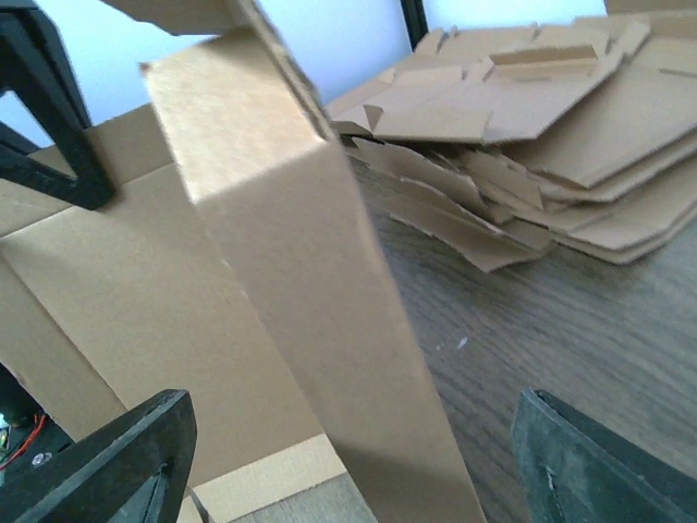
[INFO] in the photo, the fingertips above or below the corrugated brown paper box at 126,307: below
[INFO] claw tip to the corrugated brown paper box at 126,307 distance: 174 millimeters
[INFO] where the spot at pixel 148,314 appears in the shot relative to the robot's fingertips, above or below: above
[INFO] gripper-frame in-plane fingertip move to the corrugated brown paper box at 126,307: 119 millimeters to the left, 45 millimeters down
